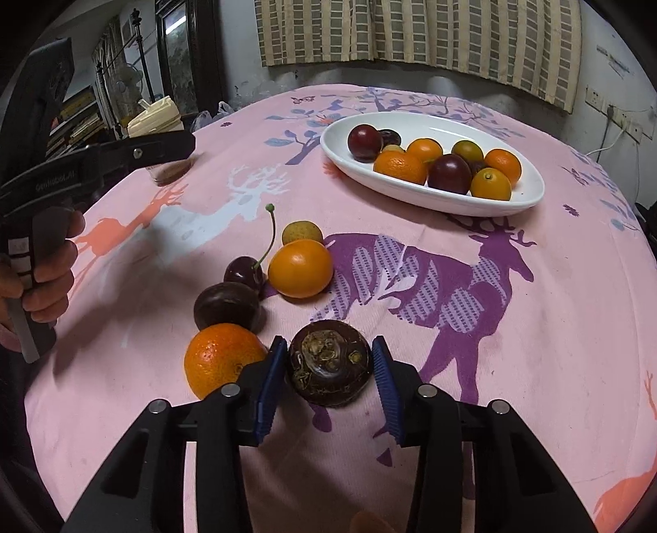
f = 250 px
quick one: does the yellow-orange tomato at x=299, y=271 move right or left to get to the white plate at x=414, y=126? right
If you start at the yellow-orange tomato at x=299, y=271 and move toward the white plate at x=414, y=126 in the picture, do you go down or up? up
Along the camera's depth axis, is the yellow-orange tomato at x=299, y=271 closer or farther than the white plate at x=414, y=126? closer
